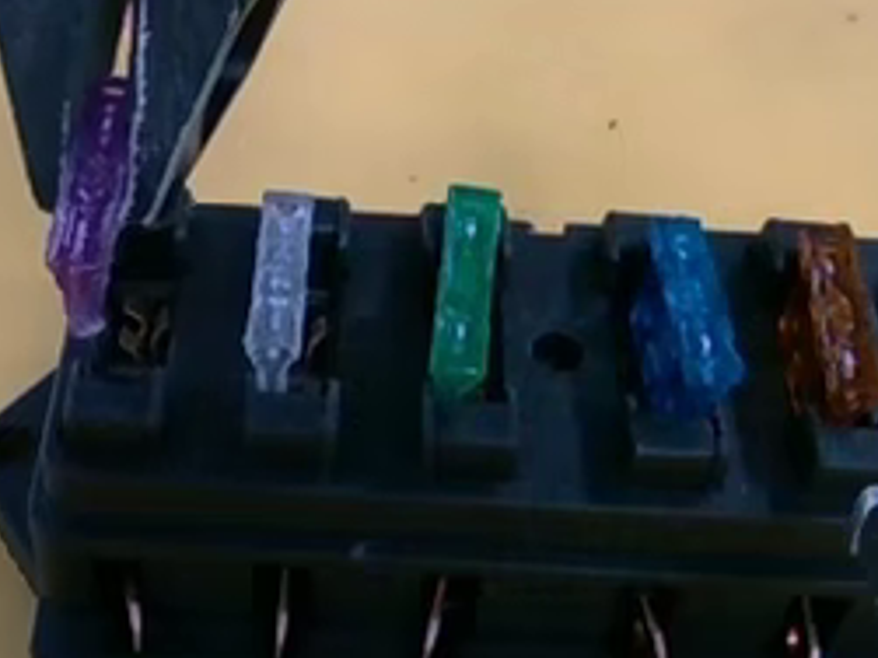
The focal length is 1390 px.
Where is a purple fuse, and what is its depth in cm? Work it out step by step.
Pixel: (99, 180)
Endpoints: (66, 326), (118, 79)
Apparent size = sqrt((118 - 66)^2 + (326 - 79)^2) = 252 px
True size: about 2.2 cm
Depth = focal length * true size / apparent size = 1390 * 2.2 / 252 = 12.1 cm
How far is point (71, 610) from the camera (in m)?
0.13
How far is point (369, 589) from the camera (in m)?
0.13
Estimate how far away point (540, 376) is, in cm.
12.6
